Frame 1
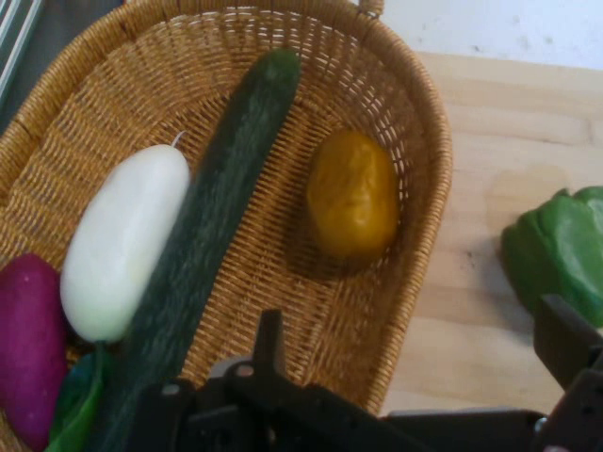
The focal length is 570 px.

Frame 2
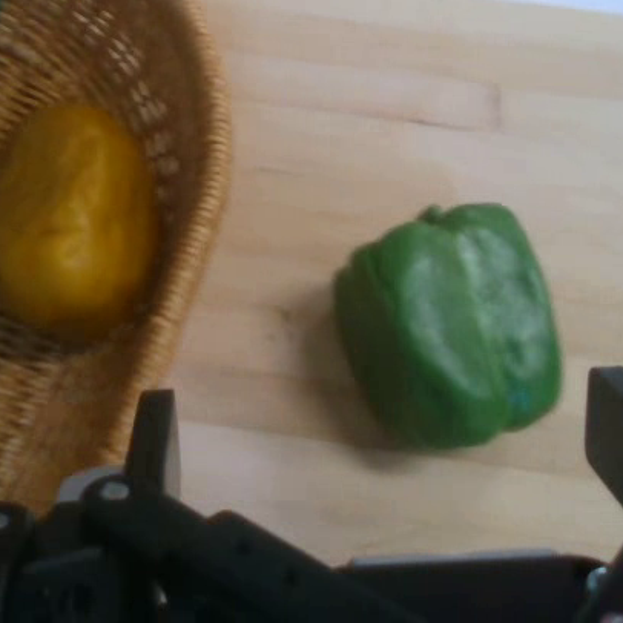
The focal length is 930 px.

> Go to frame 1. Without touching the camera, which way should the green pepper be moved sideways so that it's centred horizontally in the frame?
Right.
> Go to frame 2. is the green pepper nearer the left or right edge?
Right.
